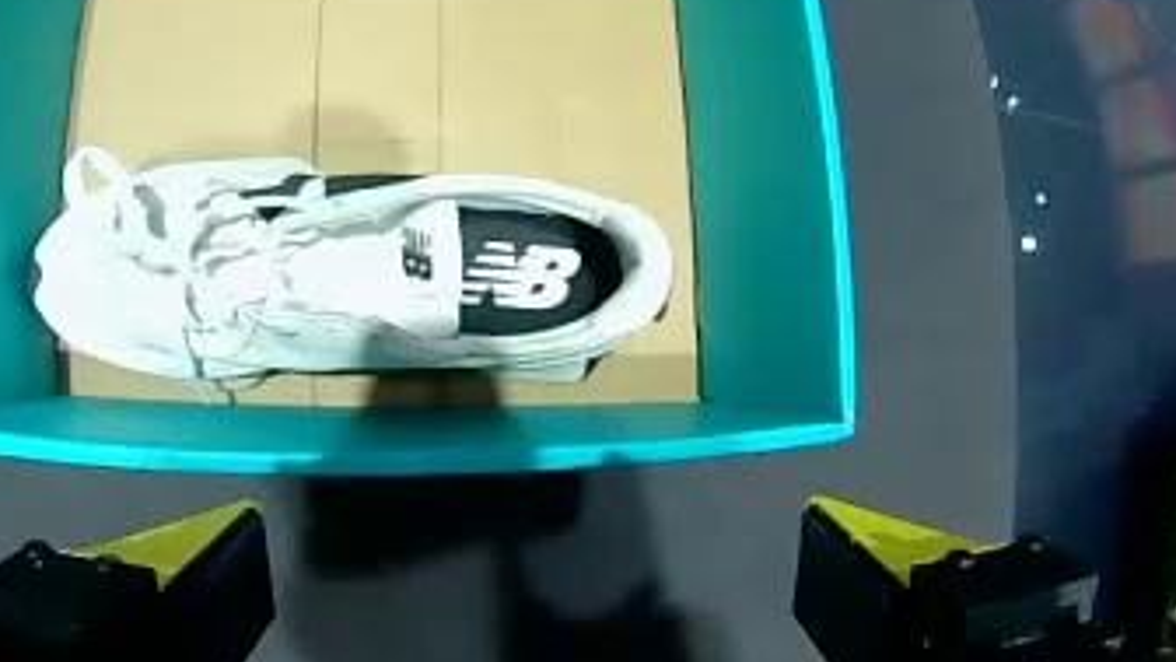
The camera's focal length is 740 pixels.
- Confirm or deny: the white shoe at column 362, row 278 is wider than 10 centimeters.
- no
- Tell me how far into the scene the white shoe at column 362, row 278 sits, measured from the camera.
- roughly 28.0 centimeters
